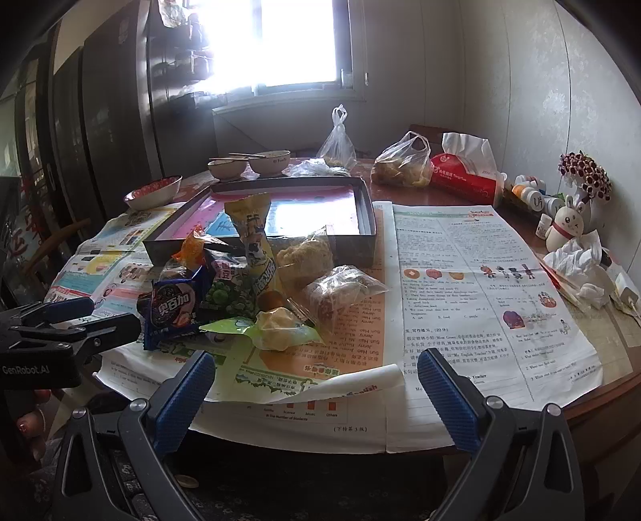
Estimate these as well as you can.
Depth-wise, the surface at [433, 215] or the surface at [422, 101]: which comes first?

The surface at [433, 215], by the look of it.

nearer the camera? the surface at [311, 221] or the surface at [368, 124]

the surface at [311, 221]

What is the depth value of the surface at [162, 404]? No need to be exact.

It's roughly 6 centimeters from the lens.

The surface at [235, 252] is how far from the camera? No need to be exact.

22 centimeters from the camera.

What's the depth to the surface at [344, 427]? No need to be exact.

Maybe 14 centimeters.

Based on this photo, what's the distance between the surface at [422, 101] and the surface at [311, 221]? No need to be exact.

roughly 133 centimeters

